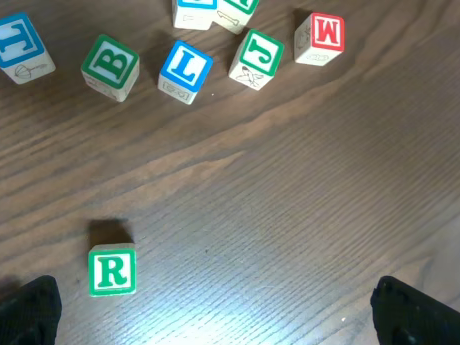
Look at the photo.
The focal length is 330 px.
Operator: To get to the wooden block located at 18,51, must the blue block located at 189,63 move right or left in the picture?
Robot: left
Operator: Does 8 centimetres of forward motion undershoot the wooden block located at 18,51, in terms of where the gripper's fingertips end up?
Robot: Yes.
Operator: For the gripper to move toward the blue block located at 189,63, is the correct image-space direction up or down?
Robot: up
